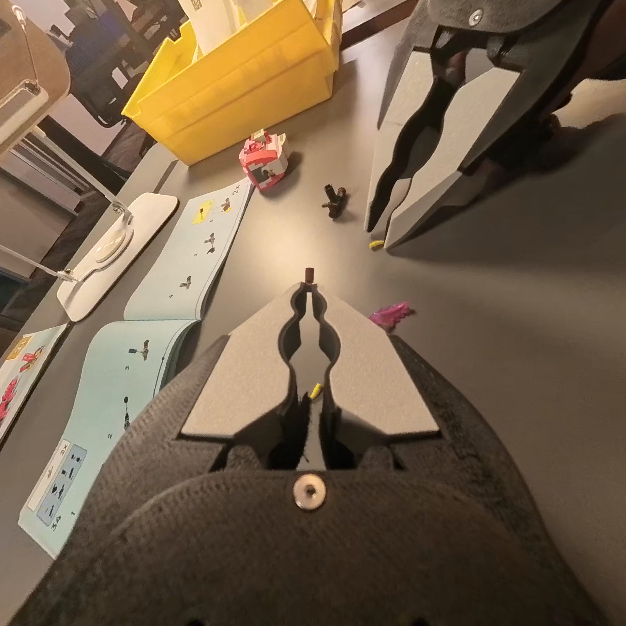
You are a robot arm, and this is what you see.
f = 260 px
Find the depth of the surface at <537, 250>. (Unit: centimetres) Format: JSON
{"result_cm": 14.9}
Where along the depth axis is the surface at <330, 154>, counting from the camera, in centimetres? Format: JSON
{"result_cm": 28.3}
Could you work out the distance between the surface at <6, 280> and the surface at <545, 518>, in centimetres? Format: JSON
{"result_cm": 447.1}
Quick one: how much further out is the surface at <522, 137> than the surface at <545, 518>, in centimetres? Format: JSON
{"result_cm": 4.5}
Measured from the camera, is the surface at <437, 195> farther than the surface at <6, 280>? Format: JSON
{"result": false}
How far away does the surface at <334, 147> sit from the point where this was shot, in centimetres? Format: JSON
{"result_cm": 28.6}
